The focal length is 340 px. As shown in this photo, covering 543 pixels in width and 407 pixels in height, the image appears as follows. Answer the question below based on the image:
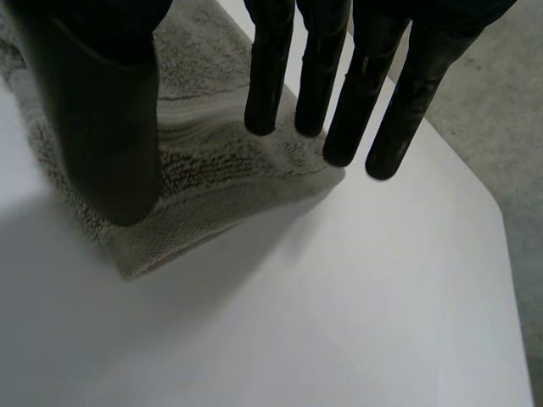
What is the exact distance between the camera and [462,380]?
0.810ft

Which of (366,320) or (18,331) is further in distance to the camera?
(366,320)

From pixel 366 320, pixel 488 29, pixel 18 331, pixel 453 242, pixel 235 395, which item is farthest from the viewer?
pixel 488 29

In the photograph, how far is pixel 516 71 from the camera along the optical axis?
522 millimetres

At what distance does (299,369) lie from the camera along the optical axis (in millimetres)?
163

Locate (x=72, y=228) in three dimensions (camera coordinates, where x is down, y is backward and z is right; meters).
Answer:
(0.011, -0.133, -0.079)

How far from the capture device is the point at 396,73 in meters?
0.597

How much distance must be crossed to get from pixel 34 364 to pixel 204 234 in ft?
0.274

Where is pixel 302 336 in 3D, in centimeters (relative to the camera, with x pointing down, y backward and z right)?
(7.1, -17.5, 1.8)

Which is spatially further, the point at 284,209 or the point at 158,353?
the point at 284,209

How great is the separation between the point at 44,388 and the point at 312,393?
112 mm

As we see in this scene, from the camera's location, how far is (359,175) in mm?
307

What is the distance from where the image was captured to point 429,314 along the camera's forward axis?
0.263 metres

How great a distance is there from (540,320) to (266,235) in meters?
0.776

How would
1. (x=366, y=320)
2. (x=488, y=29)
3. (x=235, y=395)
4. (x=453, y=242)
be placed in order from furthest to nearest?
(x=488, y=29)
(x=453, y=242)
(x=366, y=320)
(x=235, y=395)

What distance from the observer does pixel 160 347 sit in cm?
13.1

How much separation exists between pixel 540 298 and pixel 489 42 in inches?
19.92

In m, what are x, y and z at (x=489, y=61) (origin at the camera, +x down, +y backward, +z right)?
(-0.224, -0.532, 0.355)

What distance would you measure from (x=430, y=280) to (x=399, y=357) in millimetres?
101

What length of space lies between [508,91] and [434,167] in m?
0.214

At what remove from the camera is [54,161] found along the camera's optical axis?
13.7 centimetres

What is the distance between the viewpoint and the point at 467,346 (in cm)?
27.7

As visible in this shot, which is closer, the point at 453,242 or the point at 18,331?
the point at 18,331
